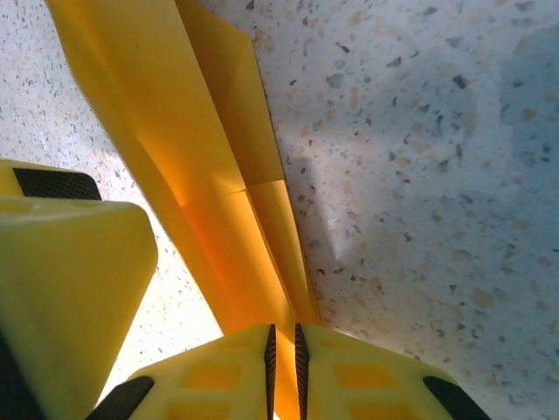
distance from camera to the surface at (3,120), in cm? 23.1 centimetres
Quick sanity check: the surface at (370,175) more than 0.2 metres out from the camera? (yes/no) no
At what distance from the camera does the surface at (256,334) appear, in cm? 8.1 centimetres
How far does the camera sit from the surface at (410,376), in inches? 2.4 inches
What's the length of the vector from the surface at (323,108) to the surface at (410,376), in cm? 6.2 centimetres
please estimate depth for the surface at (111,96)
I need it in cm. 13.3 centimetres
